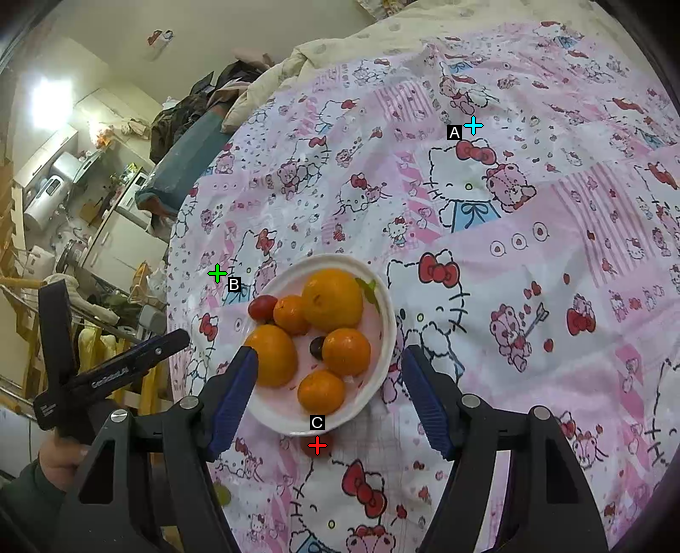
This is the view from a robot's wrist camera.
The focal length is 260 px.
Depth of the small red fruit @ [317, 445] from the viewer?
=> 0.203 metres
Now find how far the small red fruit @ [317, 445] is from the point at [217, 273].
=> 0.317 metres
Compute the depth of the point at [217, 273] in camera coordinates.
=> 0.412 metres
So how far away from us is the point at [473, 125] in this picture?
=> 0.255 metres
